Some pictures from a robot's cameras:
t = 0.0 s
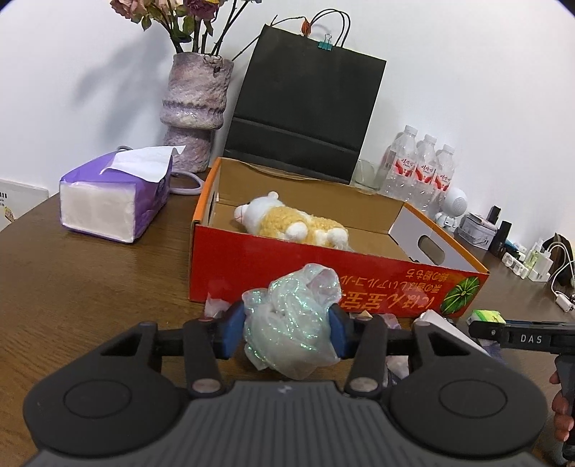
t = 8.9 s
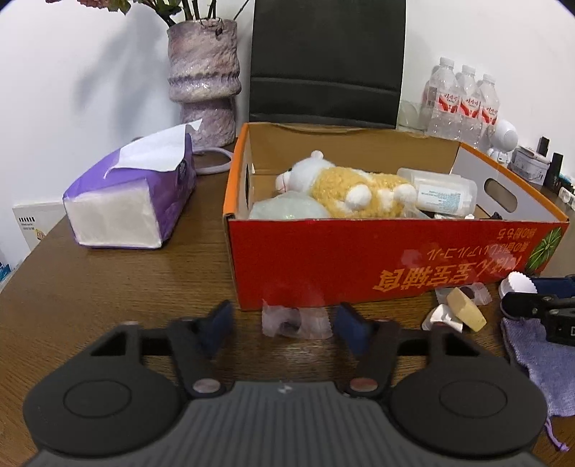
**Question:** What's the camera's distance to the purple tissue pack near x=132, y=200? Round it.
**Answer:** 0.19m from the camera.

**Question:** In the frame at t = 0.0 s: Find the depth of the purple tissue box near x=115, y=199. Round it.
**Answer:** Roughly 0.22m.

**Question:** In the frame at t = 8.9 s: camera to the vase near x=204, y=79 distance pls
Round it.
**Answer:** The vase near x=204, y=79 sits about 0.37m away.

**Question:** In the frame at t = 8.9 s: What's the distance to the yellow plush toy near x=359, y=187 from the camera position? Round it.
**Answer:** Approximately 0.20m.

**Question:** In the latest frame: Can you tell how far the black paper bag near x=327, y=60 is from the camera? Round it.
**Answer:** Estimated at 0.36m.

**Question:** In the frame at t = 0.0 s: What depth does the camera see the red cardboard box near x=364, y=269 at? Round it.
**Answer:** The depth is 0.21m.

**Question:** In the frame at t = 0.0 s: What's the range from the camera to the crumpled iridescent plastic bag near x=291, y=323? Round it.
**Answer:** Estimated at 0.13m.

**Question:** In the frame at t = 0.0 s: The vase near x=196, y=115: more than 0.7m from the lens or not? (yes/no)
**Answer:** no

